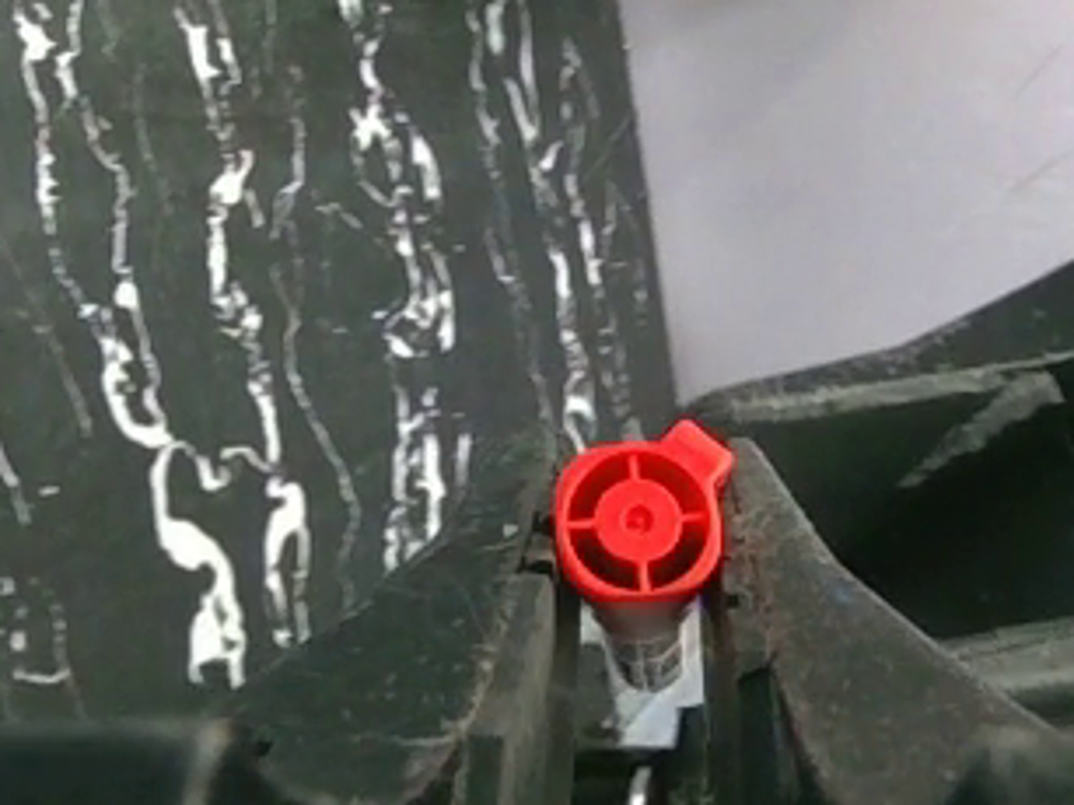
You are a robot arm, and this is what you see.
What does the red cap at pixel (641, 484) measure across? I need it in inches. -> 0.5 in.
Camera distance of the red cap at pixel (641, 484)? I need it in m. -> 0.116 m.
